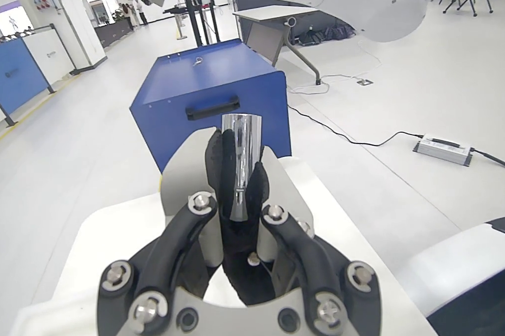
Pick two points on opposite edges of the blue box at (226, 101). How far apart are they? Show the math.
Real size ≈ 40.1 cm
Edge pixels: (132, 113), (286, 94)
Apparent size = √((286 − 132)² + (113 − 94)²) = 155 px
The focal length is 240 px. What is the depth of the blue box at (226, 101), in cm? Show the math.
Distance = focal length × real size / apparent size = 240 × 40.1 / 155 = 62.1 cm
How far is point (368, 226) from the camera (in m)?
1.111
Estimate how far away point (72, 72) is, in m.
5.418
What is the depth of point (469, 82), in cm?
200.6
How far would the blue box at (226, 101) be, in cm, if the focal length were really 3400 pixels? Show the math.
Distance = focal length × real size / apparent size = 3400 × 40.1 / 155 = 879.6 cm
